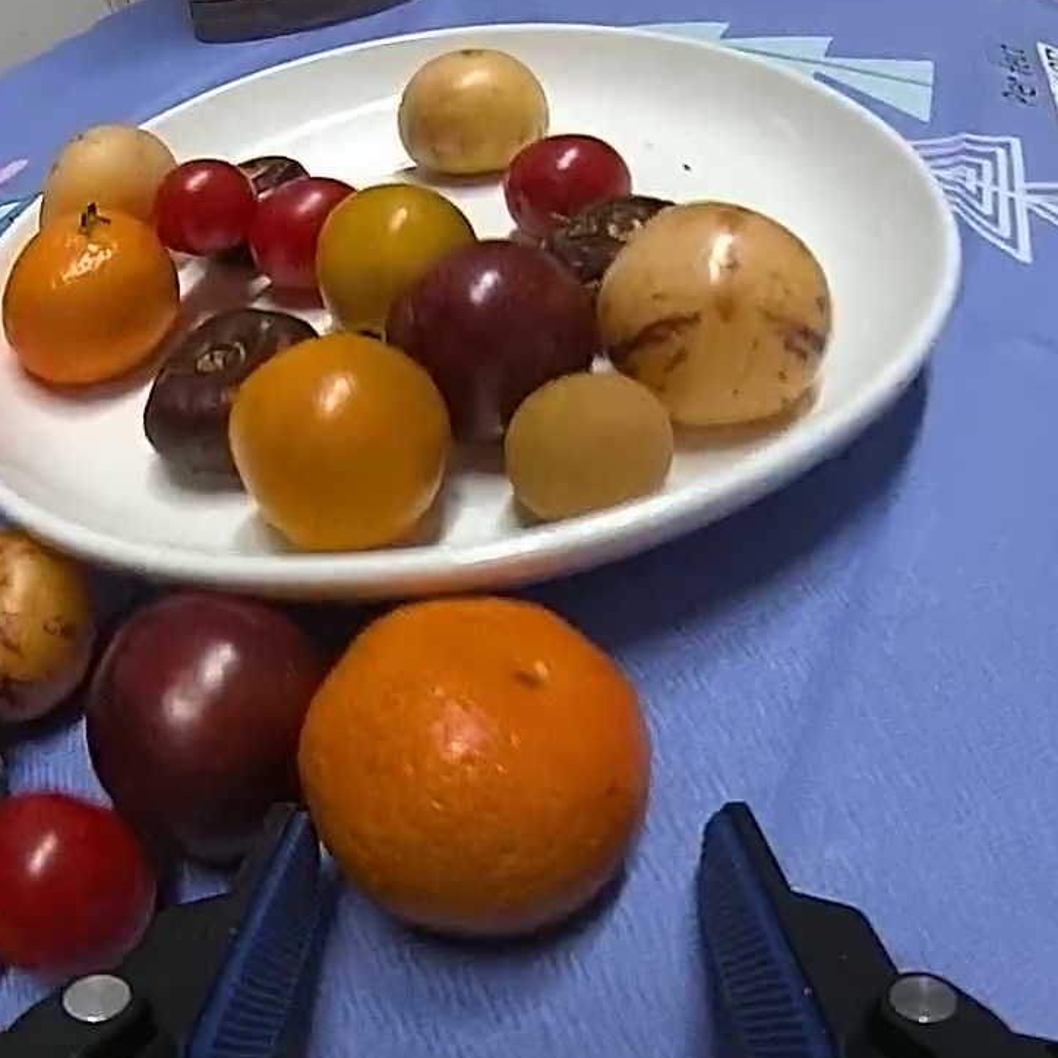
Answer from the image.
Q1. Using column numbers that increase to the right, is the column of the orange at (476, 752) the bigger number compared with the red tomato at (62, 884)?
A1. yes

Q2. If the red tomato at (62, 884) and the orange at (476, 752) swapped places, would the red tomato at (62, 884) end up farther right in the picture?
A2. yes

